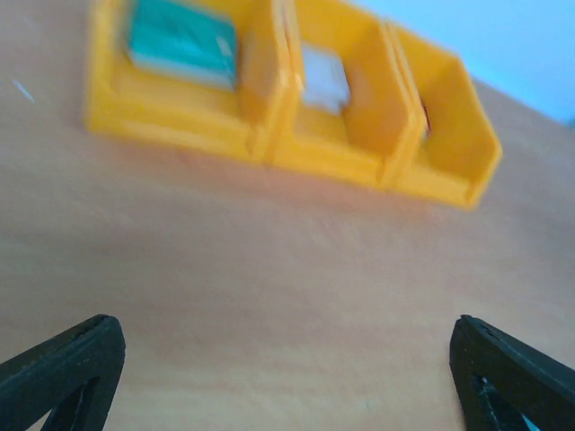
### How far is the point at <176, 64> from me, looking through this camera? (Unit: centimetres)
28.3 centimetres

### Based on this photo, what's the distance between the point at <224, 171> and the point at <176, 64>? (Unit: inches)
3.8 inches

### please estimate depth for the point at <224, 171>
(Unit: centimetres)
27.7 centimetres

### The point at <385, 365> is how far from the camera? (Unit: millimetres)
267 millimetres

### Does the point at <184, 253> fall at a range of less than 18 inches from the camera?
yep

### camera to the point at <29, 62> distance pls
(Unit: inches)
9.5 inches

